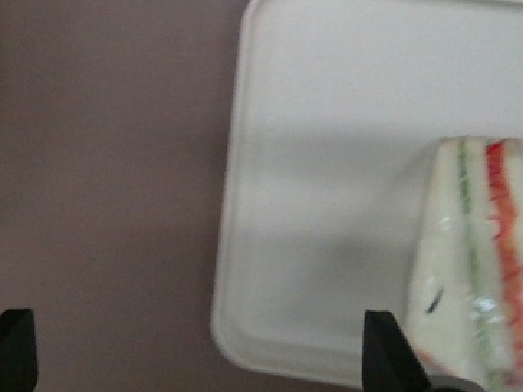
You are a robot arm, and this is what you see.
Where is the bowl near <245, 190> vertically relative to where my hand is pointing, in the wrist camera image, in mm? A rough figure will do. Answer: No bowl visible.
Can the camera see the tray right now? (Y/N) Answer: Y.
